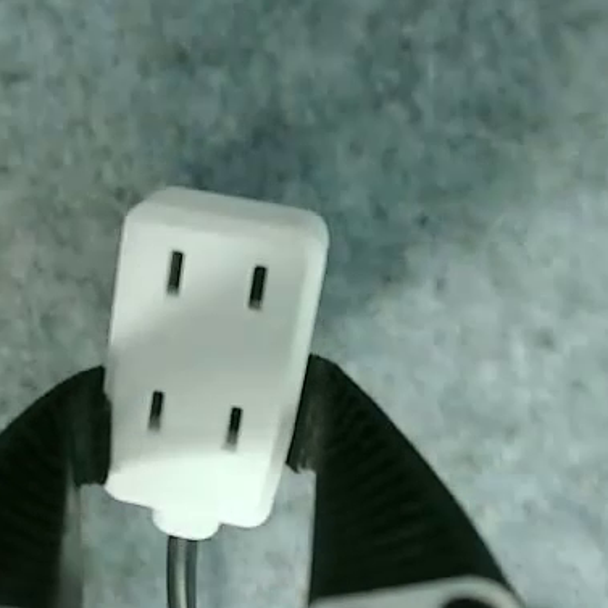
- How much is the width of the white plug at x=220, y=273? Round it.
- 1 in
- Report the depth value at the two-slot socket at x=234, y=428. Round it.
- 4 in
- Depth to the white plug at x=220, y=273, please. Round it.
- 4 in
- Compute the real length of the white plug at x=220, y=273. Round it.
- 2 in
